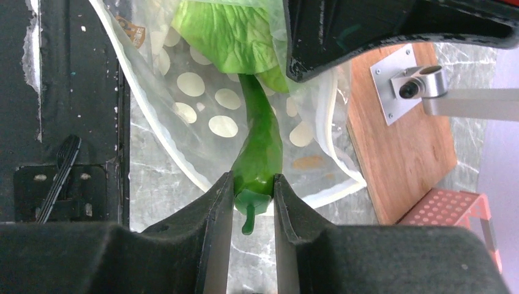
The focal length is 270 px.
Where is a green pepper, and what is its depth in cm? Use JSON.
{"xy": [258, 163], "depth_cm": 14.8}
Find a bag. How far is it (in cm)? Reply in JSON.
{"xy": [188, 95], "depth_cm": 29.7}
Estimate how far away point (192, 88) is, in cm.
29.8
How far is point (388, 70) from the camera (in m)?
0.41
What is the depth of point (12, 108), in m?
0.23
